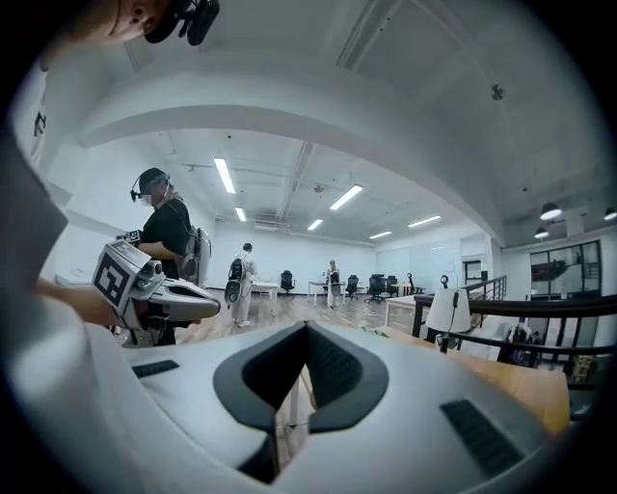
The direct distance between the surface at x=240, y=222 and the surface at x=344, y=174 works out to 4.5 metres.
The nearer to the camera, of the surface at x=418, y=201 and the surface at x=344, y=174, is the surface at x=344, y=174.
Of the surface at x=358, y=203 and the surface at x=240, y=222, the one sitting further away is the surface at x=240, y=222.
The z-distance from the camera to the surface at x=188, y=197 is 3.2 metres.
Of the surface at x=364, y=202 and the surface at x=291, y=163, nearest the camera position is the surface at x=291, y=163.
